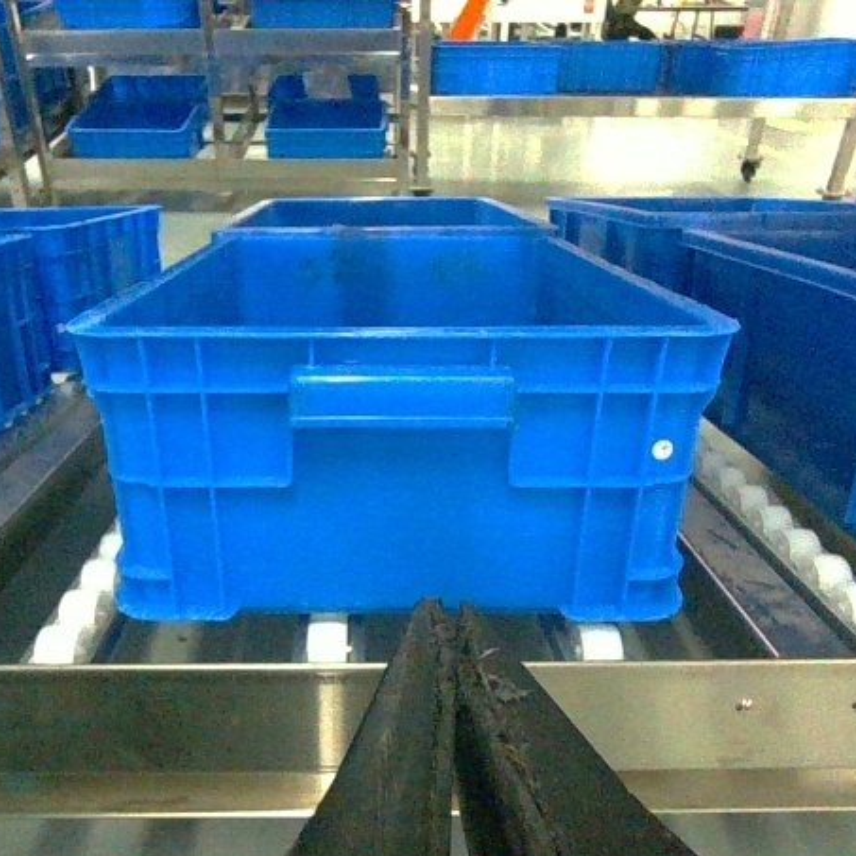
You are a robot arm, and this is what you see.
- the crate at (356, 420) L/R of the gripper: left
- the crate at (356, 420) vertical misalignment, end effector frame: down: 0.09 m
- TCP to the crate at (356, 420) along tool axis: 0.24 m
